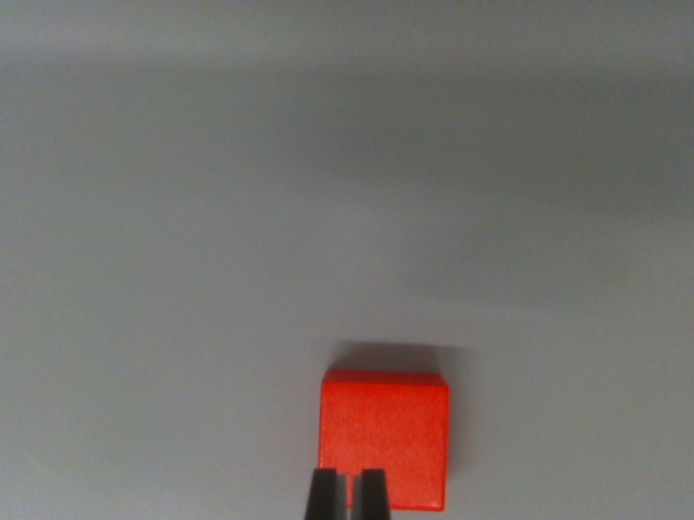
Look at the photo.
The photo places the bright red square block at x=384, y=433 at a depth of 0.225 meters.
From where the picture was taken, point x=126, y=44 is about 0.242 meters away.
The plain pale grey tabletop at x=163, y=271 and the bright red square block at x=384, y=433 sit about 0.100 meters from each other.
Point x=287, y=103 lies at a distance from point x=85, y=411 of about 0.136 meters.
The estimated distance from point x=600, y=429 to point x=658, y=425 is 0.021 meters.
